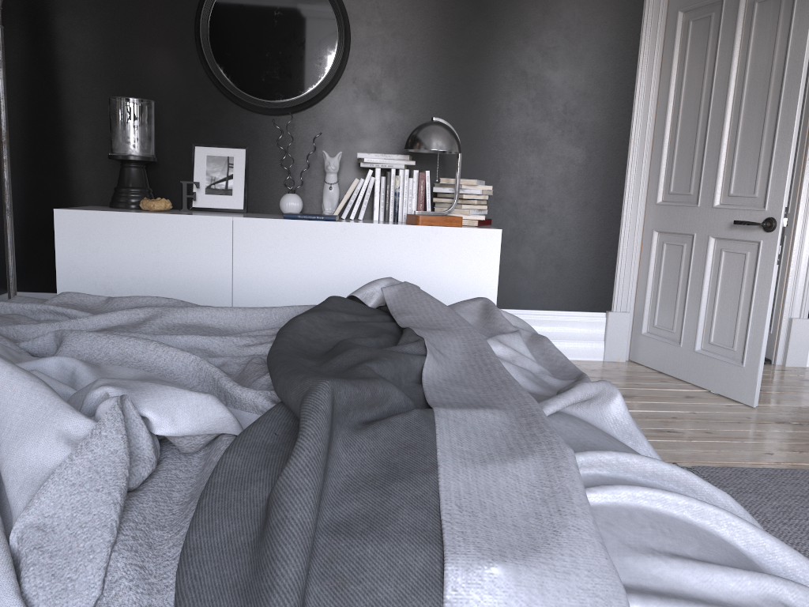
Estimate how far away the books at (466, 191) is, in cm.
424.6
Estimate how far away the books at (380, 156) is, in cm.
420.1
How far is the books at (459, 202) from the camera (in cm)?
426.0
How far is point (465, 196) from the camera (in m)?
4.23
